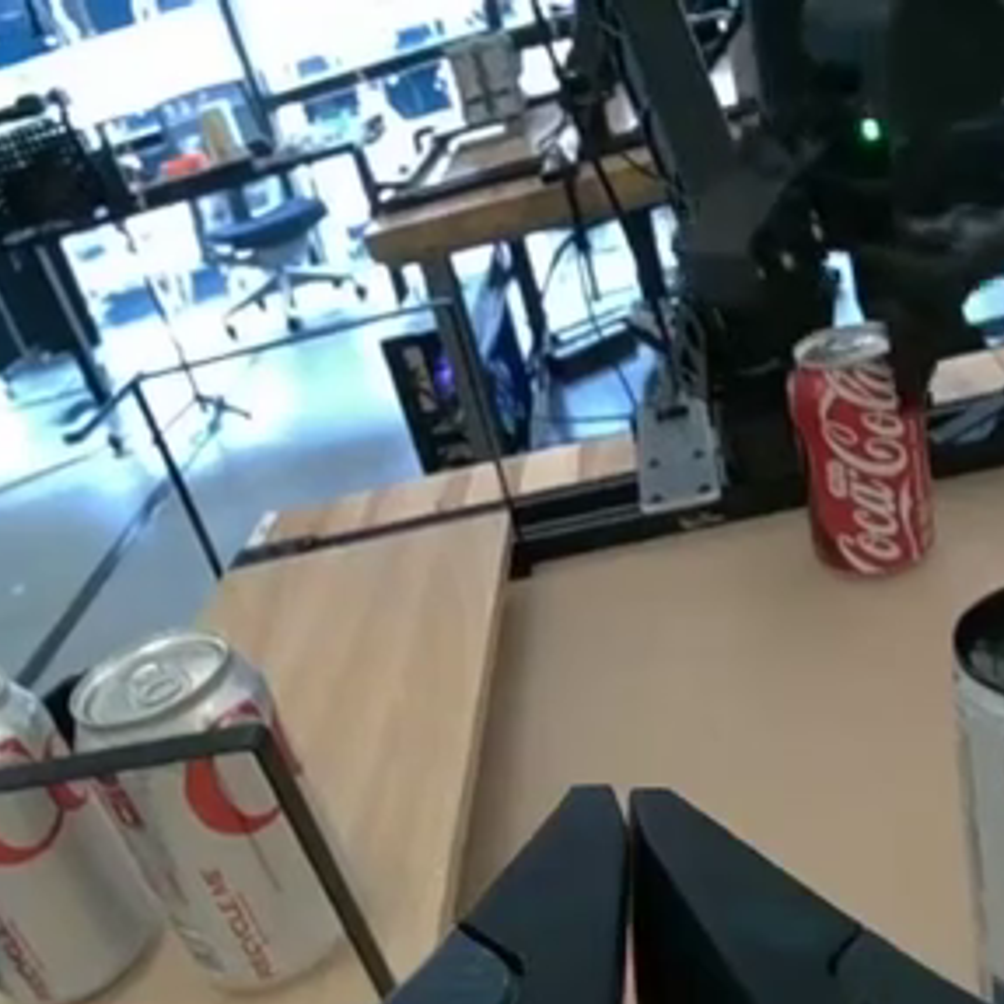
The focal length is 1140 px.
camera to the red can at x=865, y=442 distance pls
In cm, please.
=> 57.2
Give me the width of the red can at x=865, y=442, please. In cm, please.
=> 5.9
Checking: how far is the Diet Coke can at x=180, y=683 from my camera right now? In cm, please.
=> 36.1
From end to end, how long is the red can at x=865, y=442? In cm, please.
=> 13.4
